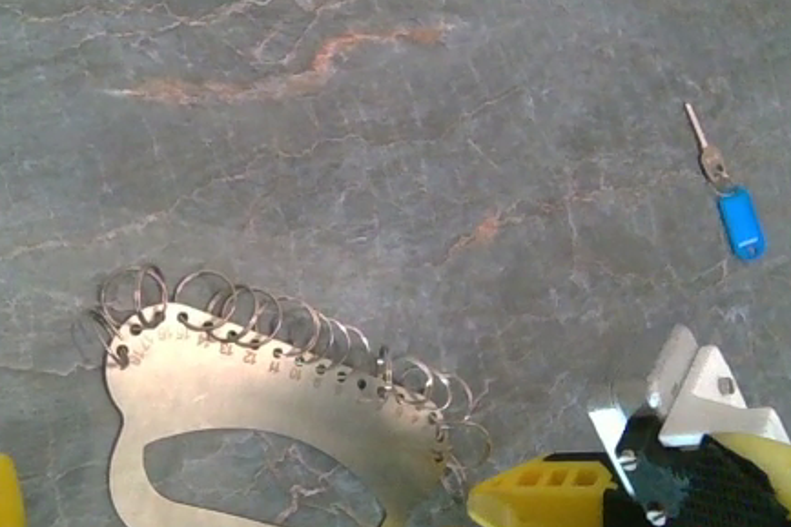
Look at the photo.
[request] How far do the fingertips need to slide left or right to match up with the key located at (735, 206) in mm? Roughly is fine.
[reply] 242 millimeters to the right, more or less.
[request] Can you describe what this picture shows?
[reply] A key with a blue tag and a numbered metal plate lined with split rings lie on a grey veined surface, with parts of a yellow, black and white gripper at the edge.
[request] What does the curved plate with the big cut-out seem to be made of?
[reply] It seems to be made of metal.
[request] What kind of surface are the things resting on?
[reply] A grey, stone-like surface with veins
